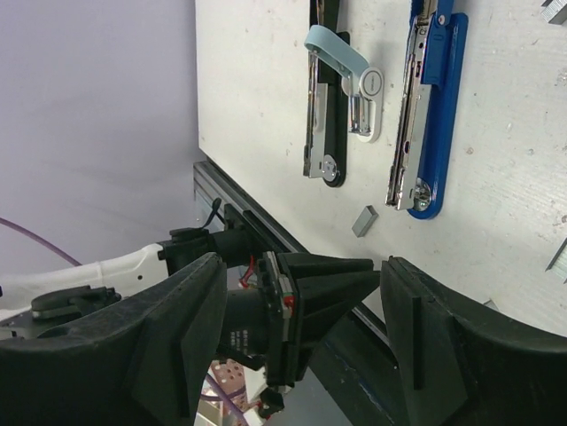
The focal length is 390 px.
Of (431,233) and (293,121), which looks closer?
(431,233)

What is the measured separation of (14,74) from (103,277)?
0.390 meters

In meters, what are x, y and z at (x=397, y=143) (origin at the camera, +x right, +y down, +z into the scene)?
(0.087, -0.053, 0.289)

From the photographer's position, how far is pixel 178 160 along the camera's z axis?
2.762ft

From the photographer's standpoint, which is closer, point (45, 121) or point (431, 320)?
point (431, 320)

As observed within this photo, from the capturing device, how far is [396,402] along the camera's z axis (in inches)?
15.16

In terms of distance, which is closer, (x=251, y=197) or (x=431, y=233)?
(x=431, y=233)

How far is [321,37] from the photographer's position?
29.4 centimetres

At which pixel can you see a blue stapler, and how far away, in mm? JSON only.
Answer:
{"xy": [431, 106], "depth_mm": 277}

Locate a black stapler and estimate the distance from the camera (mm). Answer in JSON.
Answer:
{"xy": [325, 106], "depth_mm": 379}

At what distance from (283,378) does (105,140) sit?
0.611 metres

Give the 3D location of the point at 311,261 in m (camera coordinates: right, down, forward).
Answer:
(0.025, 0.043, 0.339)

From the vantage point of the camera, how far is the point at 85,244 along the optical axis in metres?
0.823

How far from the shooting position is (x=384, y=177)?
13.75 inches

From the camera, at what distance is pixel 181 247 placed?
560mm

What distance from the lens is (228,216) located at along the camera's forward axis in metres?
0.705

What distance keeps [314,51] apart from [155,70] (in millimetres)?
533

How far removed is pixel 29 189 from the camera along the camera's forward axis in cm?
73.0

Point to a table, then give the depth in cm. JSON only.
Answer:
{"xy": [363, 221], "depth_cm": 37.5}

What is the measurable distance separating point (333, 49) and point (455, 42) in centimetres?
9.2
